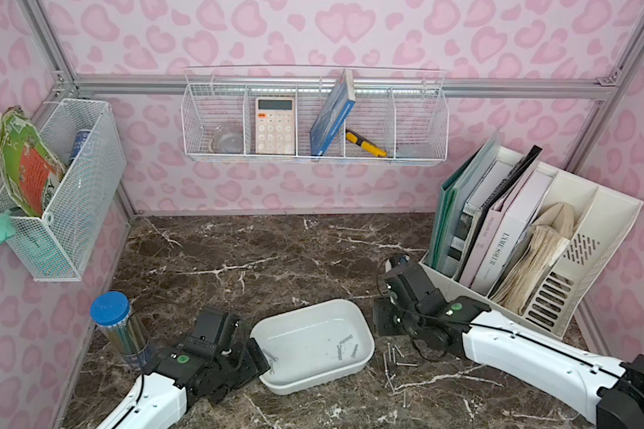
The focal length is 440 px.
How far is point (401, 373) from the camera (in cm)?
93.2
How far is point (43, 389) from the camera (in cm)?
89.7
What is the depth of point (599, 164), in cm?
106.6
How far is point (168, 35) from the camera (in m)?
0.906
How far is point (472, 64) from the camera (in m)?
0.959
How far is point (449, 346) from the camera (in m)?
0.613
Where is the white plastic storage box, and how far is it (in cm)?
(311, 345), 97.4 cm
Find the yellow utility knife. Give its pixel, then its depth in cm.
(368, 146), 99.2 cm
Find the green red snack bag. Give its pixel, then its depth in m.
(30, 167), 0.768 m
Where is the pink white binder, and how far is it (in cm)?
(508, 212), 86.4 cm
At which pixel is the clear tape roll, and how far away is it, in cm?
(222, 141), 95.7 cm
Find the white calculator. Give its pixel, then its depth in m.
(275, 116), 0.967 m
